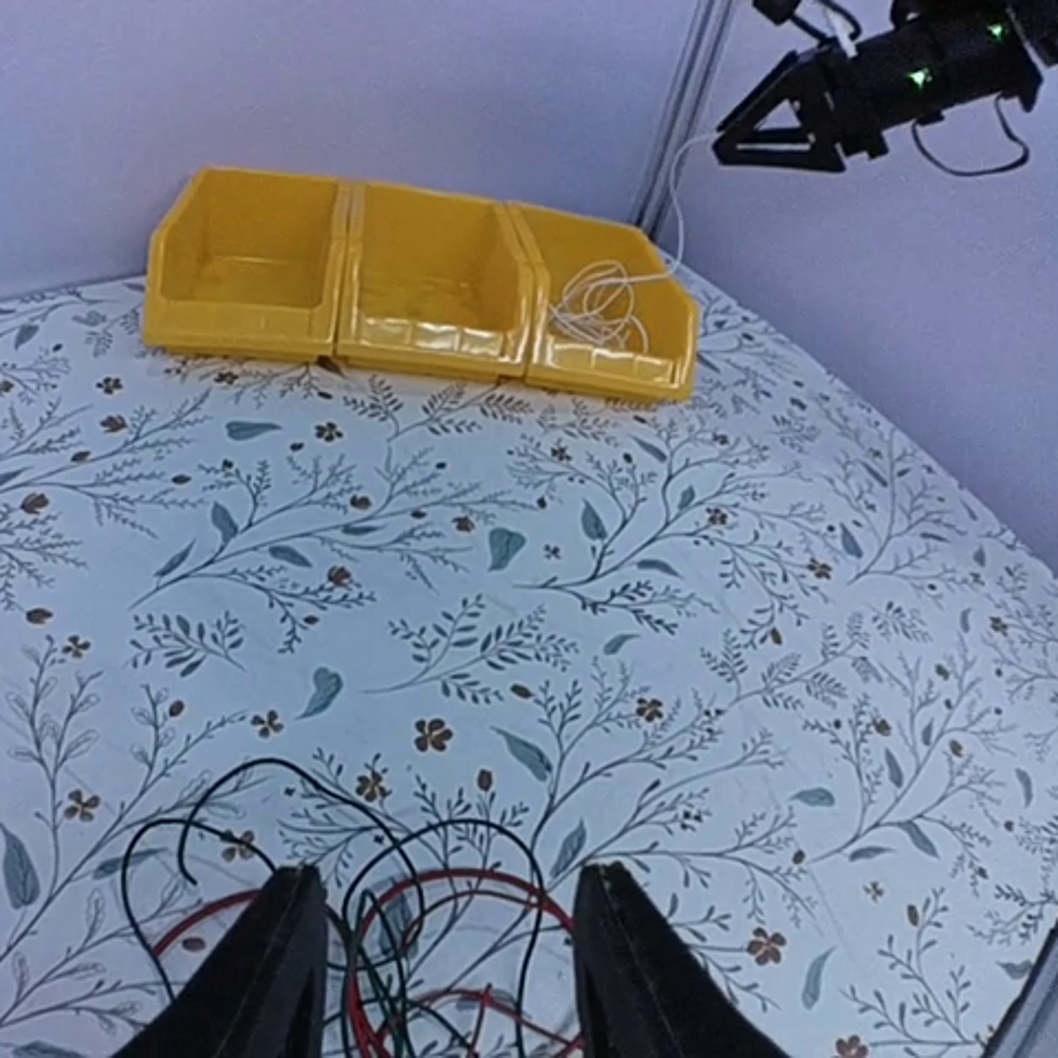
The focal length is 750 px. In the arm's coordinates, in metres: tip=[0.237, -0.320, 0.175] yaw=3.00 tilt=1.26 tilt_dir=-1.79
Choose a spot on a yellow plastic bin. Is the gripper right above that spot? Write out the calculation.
Yellow plastic bin: pixel (250, 327)
Where the gripper would land: (338, 1035)
Offset right in the image ≈ -0.093 m
Offset up in the image ≈ 0.362 m
Image right, in the arm's axes = (cos(yaw), sin(yaw)) = (cos(3.00), sin(3.00)) = (-0.990, 0.141)
Image up, in the arm's axes = (-sin(yaw), cos(yaw)) = (-0.141, -0.990)
Move = offset right * image right + offset up * image up = -0.093 * (-0.990, 0.141) + 0.362 * (-0.141, -0.990) = (0.041, -0.371) m
Target = tip + move = (0.237, -0.320) + (0.041, -0.371) = (0.278, -0.691) m
Distance to move = sqrt(0.041^2 + (-0.371)^2) = 0.373 m
Lined up (within 0.02 m)? 0.373 >= 0.02, so no
